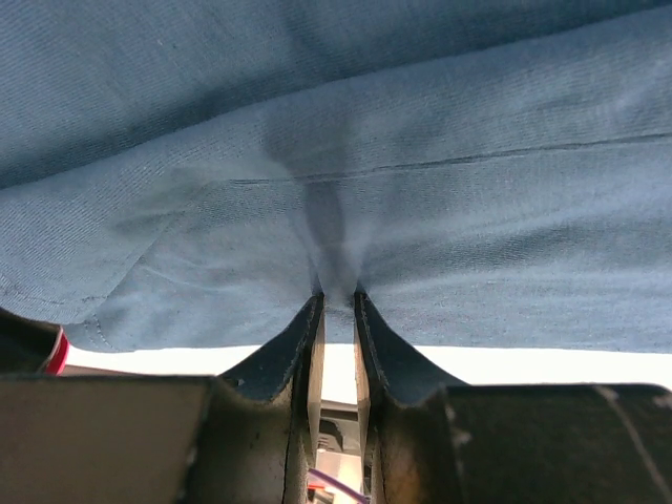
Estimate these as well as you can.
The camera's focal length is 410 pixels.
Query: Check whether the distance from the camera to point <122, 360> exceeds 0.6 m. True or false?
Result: False.
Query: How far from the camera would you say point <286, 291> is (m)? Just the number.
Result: 0.14
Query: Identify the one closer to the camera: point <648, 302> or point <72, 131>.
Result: point <72, 131>
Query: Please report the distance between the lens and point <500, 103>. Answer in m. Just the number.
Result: 0.07
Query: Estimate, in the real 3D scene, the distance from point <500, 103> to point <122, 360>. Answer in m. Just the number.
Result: 0.24
